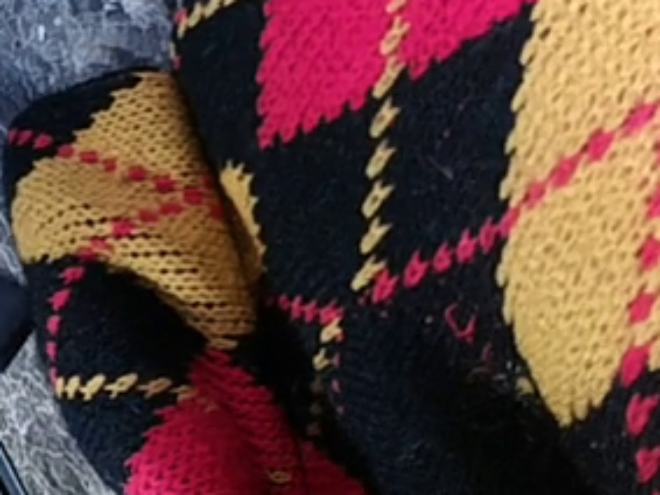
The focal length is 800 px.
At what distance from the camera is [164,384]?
3.32 inches

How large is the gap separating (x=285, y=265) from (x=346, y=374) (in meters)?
0.01

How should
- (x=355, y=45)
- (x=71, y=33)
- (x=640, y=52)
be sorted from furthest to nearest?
(x=71, y=33) → (x=355, y=45) → (x=640, y=52)

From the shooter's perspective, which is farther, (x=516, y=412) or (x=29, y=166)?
(x=29, y=166)

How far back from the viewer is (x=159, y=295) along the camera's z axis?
90mm

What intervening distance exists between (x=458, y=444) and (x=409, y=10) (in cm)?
4.0

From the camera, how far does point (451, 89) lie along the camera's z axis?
7.0 centimetres

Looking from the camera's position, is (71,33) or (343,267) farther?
(71,33)

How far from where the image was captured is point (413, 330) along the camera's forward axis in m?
0.08

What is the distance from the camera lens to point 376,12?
0.245 feet

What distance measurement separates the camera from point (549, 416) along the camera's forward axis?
0.221 feet

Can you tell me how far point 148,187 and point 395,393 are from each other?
0.04 meters

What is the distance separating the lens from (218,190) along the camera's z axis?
9.4 cm

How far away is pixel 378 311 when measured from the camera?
0.258 feet

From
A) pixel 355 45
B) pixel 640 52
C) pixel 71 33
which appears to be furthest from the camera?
pixel 71 33

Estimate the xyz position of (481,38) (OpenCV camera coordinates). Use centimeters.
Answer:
(1.3, -1.8, 6.7)

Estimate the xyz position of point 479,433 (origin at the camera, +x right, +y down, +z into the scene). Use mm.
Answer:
(14, 17, 71)

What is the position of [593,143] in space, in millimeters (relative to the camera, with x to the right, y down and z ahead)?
(20, -7, 58)

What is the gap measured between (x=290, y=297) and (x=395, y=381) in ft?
0.06

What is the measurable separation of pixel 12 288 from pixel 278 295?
1.57 inches

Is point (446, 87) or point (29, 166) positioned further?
point (29, 166)

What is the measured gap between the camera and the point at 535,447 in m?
0.07
